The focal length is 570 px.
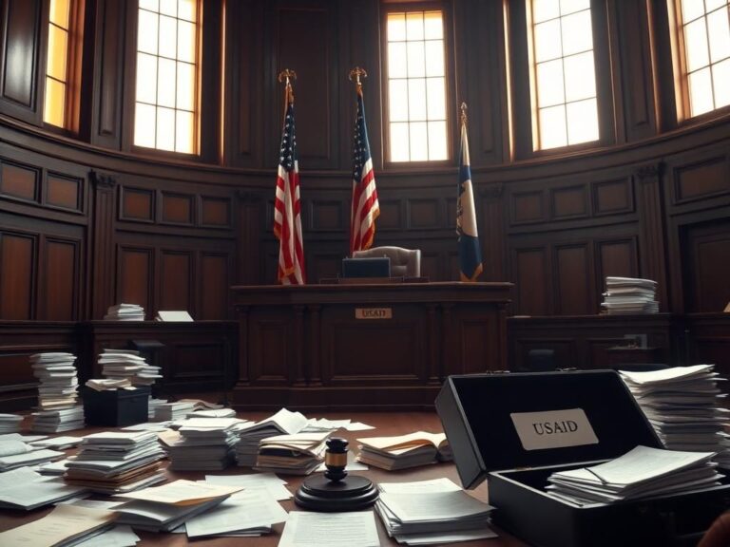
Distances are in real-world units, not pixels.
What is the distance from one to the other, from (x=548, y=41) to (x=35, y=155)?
6.16 meters

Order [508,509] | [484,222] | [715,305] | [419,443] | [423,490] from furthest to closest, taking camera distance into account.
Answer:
[484,222] → [715,305] → [419,443] → [423,490] → [508,509]

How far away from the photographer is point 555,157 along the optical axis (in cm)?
700

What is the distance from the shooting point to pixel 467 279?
6.12 metres

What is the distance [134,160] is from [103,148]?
369 millimetres

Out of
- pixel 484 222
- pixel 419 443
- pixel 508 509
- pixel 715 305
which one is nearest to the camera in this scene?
pixel 508 509

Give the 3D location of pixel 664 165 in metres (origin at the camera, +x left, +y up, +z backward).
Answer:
(-3.27, 1.18, -6.25)

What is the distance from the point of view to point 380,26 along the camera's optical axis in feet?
25.4

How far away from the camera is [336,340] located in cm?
465

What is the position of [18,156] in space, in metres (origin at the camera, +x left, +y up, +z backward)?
(3.35, 1.13, -5.54)

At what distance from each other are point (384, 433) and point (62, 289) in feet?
13.6

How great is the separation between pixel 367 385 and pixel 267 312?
1.00m

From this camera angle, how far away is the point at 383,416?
4316 millimetres

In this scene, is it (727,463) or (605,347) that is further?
(605,347)

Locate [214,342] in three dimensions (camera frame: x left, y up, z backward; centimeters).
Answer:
(178, -81, -677)

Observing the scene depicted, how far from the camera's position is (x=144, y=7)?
275 inches

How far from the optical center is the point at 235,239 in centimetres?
721

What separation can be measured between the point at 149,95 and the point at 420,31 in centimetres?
365

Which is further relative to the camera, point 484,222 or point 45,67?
point 484,222

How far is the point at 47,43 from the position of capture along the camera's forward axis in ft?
19.4

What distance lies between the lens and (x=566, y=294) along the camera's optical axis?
692cm

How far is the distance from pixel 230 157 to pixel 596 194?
4.50 m
